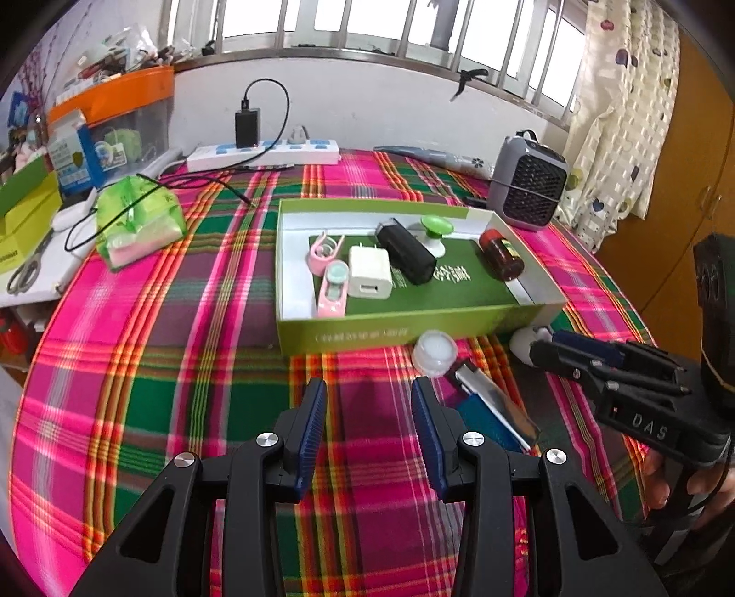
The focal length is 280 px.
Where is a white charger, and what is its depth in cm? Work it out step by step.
Pixel: (371, 280)
Edge pixels: (349, 272), (391, 273)
Span in pixels = √((391 − 349)² + (273 − 272)²) = 42 px
True span ≈ 3.1 cm
Distance = focal length × true span ÷ span in pixels = 280 × 3.1 ÷ 42 = 20.7 cm
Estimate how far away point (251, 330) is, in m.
0.183
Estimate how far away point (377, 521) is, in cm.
11.6
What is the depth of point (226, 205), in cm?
28.9
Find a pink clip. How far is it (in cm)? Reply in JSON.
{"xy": [325, 249], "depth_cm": 23.1}
